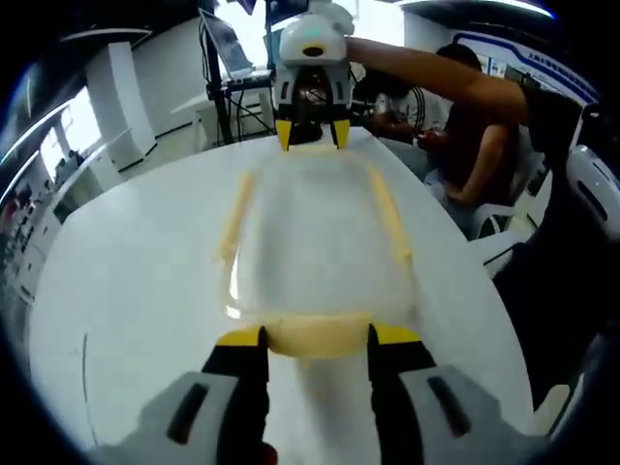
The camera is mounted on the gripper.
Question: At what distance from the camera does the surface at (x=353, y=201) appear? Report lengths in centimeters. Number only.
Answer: 25

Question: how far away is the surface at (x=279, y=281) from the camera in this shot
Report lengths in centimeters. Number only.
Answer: 19

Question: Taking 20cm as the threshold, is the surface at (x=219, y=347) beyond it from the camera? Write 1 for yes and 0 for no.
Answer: 0

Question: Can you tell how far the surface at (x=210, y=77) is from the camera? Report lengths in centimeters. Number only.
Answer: 40

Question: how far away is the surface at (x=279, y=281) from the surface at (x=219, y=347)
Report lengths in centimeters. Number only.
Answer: 11

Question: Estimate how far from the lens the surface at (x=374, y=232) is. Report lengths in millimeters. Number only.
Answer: 221

